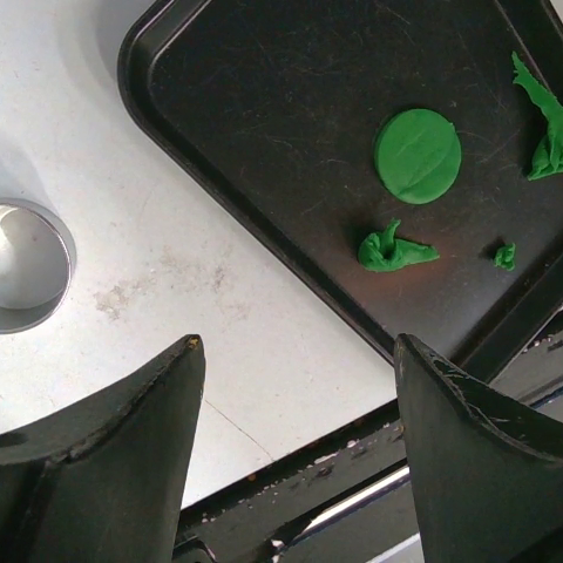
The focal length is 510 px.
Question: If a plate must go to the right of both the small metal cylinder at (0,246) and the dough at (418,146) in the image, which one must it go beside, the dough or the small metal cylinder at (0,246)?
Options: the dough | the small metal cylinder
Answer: the dough

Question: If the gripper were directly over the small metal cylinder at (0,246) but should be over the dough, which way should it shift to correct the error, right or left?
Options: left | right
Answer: right

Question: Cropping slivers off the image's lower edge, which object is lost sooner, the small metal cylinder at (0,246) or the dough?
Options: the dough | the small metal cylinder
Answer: the small metal cylinder

